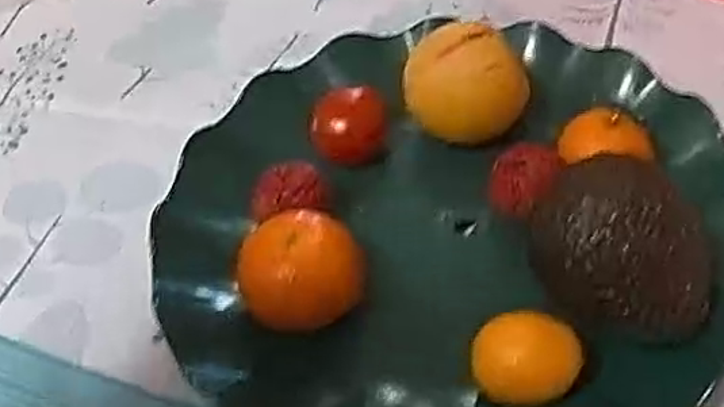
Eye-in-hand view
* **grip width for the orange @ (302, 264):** 4.6 centimeters
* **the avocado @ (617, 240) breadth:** 6.5 centimeters
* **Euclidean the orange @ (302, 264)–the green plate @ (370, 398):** 5.3 centimeters
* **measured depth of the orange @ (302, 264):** 28.8 centimeters
